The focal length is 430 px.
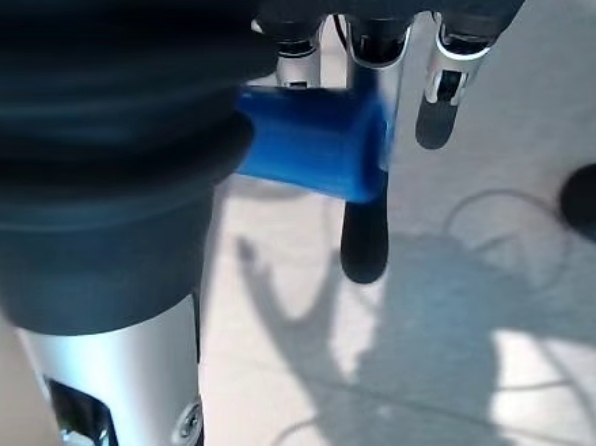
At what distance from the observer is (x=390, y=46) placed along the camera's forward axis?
0.421ft

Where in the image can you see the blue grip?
(312,137)

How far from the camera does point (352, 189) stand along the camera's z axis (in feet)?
0.416

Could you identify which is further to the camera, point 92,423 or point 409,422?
point 409,422

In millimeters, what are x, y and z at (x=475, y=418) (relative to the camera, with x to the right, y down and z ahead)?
(169, 186, 395)

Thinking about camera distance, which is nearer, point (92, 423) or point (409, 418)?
point (92, 423)

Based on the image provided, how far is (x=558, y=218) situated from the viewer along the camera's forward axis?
1.231ft

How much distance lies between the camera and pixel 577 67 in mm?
377

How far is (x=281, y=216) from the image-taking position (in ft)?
1.520

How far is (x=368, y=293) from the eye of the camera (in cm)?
43.0

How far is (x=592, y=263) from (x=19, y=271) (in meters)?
0.429

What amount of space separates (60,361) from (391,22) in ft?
0.377

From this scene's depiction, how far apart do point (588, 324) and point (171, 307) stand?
40.4 cm

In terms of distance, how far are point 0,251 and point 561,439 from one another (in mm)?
466

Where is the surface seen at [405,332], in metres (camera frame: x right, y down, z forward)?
(0.106, 0.109, 0.416)

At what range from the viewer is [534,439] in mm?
382

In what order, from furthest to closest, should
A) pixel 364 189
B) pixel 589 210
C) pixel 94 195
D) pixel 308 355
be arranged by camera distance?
pixel 308 355, pixel 589 210, pixel 364 189, pixel 94 195

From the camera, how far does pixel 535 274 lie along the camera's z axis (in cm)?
38.1
